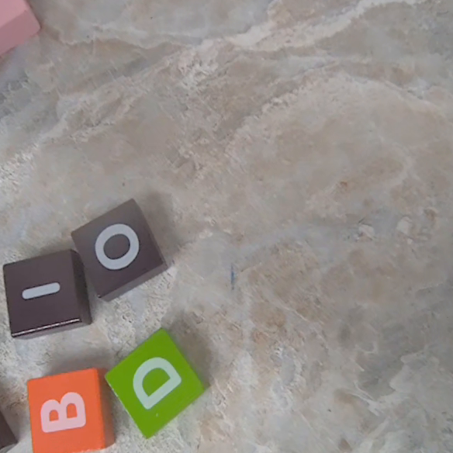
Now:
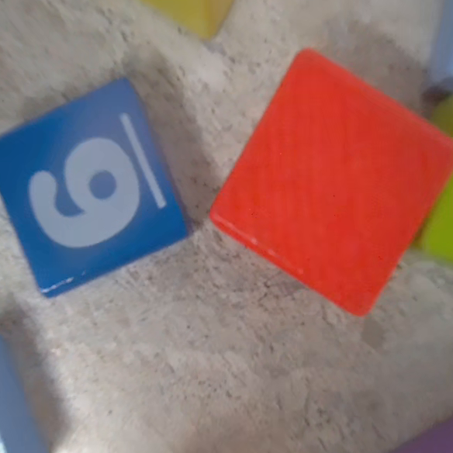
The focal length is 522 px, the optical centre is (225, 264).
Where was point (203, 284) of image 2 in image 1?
out of view
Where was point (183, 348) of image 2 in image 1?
out of view
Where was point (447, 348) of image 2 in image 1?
out of view
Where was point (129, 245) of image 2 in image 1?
out of view
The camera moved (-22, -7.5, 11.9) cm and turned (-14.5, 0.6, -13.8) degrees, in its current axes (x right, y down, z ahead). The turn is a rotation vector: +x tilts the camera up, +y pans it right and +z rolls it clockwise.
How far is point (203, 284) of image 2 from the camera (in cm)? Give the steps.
Match in image 1: out of view, so can't triangulate
Estimated depth ≈ 11.2 cm
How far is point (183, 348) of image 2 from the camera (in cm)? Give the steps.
Match in image 1: out of view, so can't triangulate
Estimated depth ≈ 11.4 cm
